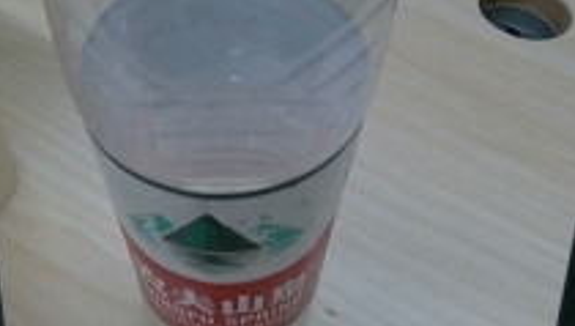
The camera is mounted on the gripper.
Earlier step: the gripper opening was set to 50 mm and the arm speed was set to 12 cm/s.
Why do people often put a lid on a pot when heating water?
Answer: A lid traps the heat, so the water boils sooner.
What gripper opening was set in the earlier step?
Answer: The gripper opening was set to 50 mm.
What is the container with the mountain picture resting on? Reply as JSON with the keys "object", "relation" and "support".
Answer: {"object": "clear plastic container", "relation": "on", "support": "pale wood-grain surface"}
For pixel column 231, row 297 and the bottle at column 228, row 141, which is farther from the camera?
Answer: pixel column 231, row 297
Tell me which of pixel column 390, row 184 and pixel column 223, row 193 sits nearer to the lens.
Answer: pixel column 223, row 193
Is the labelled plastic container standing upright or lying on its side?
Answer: It is standing upright.
Where along the depth axis is pixel column 217, row 258, counting from the camera?
Answer: 13 cm
Depth to pixel column 72, row 176, please.
Answer: 25 cm
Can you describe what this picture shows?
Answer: A clear plastic container with a red and white label showing green mountains stands on a pale wood-grain surface that has a round hole near the top right.
